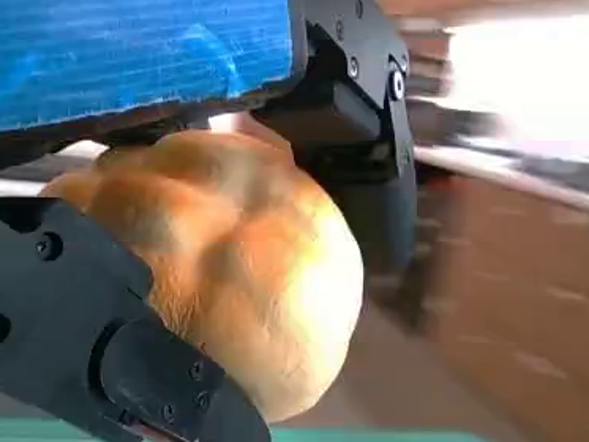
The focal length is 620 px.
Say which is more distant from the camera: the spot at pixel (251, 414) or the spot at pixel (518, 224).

The spot at pixel (518, 224)

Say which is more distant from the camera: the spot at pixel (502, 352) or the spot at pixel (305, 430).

The spot at pixel (502, 352)

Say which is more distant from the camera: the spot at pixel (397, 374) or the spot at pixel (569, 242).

The spot at pixel (397, 374)

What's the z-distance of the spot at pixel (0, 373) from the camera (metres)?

0.08 meters

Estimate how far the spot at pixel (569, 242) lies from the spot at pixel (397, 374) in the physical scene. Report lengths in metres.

0.78 meters

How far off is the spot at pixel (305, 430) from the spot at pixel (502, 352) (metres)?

1.81 meters

